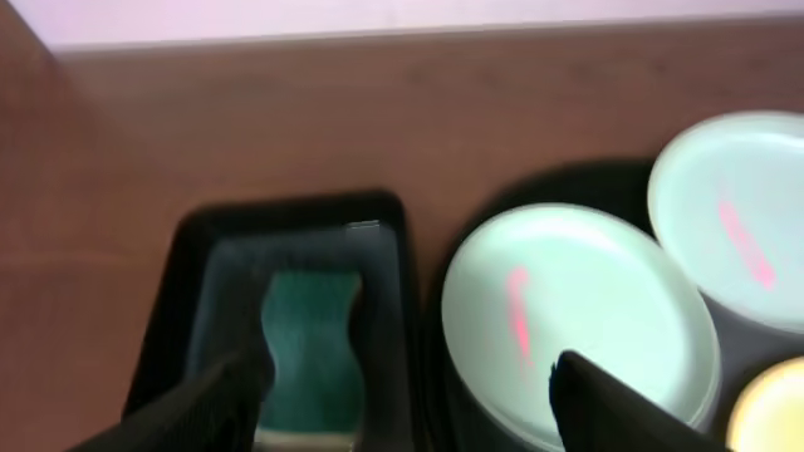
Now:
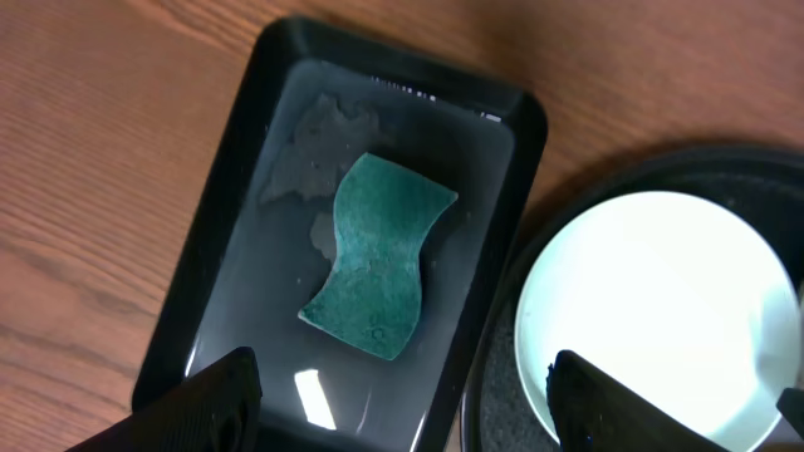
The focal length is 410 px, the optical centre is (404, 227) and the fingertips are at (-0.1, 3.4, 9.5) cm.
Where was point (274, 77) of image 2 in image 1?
[197, 260]
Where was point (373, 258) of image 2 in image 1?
[305, 351]
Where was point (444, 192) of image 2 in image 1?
[347, 277]
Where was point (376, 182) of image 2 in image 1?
[289, 291]
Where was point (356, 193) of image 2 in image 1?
[276, 306]
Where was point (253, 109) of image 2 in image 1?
[181, 284]
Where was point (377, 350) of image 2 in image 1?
[337, 428]
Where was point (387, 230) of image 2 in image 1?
[309, 322]
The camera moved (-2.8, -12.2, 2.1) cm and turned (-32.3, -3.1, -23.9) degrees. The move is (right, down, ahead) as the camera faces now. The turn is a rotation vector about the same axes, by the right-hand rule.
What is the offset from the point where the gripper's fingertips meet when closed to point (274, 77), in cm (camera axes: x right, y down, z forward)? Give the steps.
Match in image 1: (197, 260)
Lens distortion: small
Corrected for the turn = (197, 260) rotated by (32.3, 3.1, 23.9) degrees = (247, -83)
Parallax in y = -83 - 77 = -160 px
Pixels from centre = -83 - 227 = -310 px
Depth = (focal length · move down - pixels from centre · move ahead) / parallax = (410 · (-12.2) - (-310) · 2.1) / (-160) = (-5002 - (-651)) / (-160) = -4351 / (-160) = 27.2 cm
Right of the camera = (x - centre x) · depth / focal length = (274 - 404) · 27.2 / 410 = -8.6 cm
Down from the camera = (y - centre y) · depth / focal length = (77 - 227) · 27.2 / 410 = -10.0 cm
Offset = (right, down, depth) - fingertips = (-8.6, -10.0, 27.2) - (-0.1, 3.4, 9.5) = (-8.5, -13.4, 17.7) cm
Would the fingertips close on that exact spot? no
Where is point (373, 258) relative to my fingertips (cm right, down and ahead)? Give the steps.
Match in image 1: (305, 351)
Lens distortion: small
Corrected for the turn = (305, 351) rotated by (32.3, 3.1, 23.9) degrees = (334, 73)
Parallax in y = 73 - 258 = -185 px
Pixels from centre = 73 - 227 = -154 px
Depth = (focal length · move down - pixels from centre · move ahead) / parallax = (410 · (-12.2) - (-154) · 2.1) / (-185) = (-5002 - (-323.4)) / (-185) = -4678.6 / (-185) = 25.3 cm
Right of the camera = (x - centre x) · depth / focal length = (373 - 404) · 25.3 / 410 = -1.9 cm
Down from the camera = (y - centre y) · depth / focal length = (258 - 227) · 25.3 / 410 = 1.9 cm
Offset = (right, down, depth) - fingertips = (-1.9, 1.9, 25.3) - (-0.1, 3.4, 9.5) = (-1.8, -1.5, 15.8) cm
Would the fingertips close on that exact spot? no
